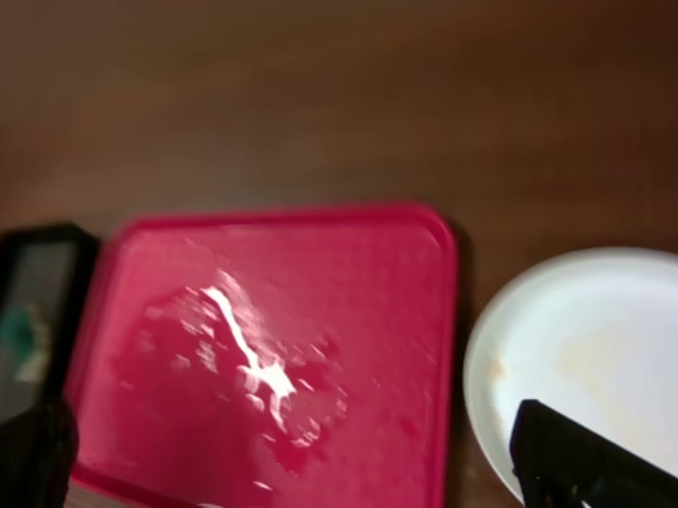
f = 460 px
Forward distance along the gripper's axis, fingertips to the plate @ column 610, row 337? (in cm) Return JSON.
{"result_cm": 19.0}
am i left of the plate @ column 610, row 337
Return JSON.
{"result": true}
